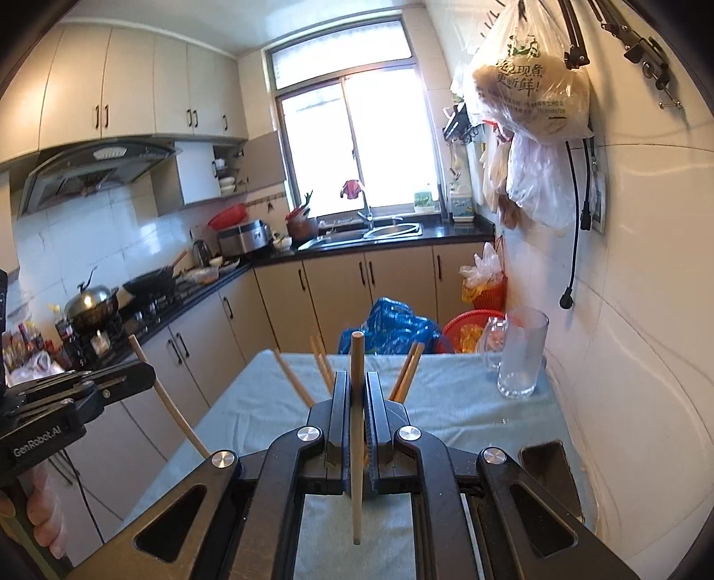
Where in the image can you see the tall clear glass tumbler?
(521, 358)

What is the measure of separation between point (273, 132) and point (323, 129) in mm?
393

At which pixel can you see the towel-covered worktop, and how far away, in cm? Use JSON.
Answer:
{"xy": [446, 401], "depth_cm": 46.5}

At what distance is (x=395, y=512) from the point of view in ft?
0.952

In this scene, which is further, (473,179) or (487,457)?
(473,179)

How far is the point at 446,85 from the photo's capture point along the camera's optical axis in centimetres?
133.7

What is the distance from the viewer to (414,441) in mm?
75

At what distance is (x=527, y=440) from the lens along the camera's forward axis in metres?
0.337

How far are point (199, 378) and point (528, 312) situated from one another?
1351 millimetres

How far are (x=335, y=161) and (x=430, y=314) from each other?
1329 millimetres

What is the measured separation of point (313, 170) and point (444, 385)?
6.384 ft

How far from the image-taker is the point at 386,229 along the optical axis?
1707mm

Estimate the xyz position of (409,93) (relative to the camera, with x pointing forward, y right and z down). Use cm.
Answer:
(150.3, 41.5, -154.9)

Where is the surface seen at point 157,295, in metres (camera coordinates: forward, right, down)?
(1.178, -1.024, -0.069)

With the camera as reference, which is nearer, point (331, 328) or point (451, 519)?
point (451, 519)

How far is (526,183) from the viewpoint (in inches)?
18.95

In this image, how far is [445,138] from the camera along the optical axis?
1.494 metres

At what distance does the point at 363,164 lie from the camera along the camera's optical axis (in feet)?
5.984

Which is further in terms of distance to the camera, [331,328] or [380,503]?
[331,328]
